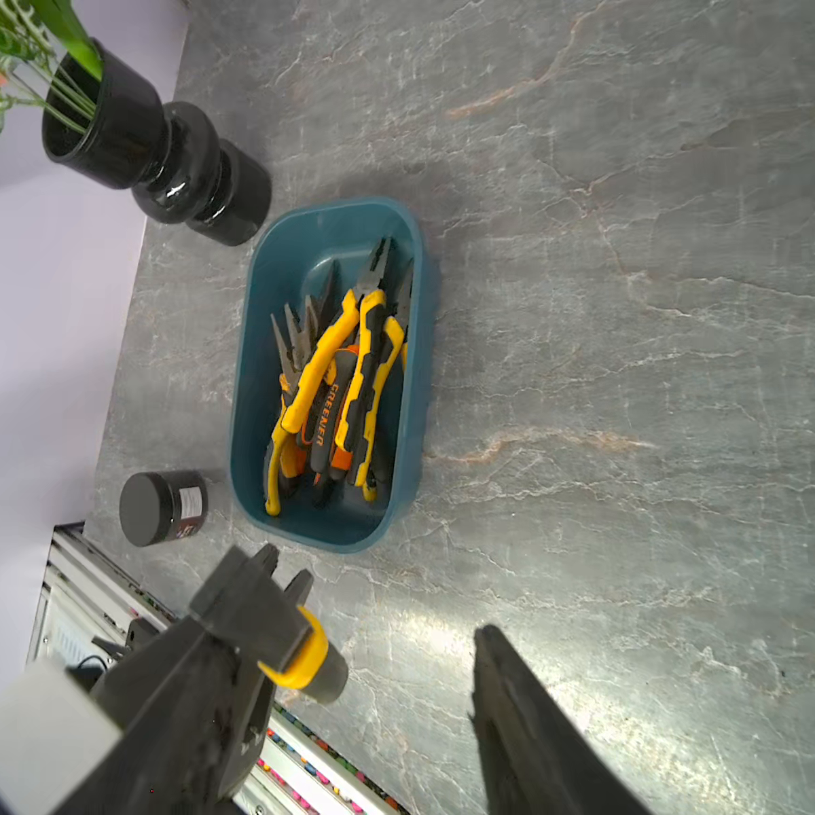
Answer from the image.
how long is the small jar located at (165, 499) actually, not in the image 86 millimeters
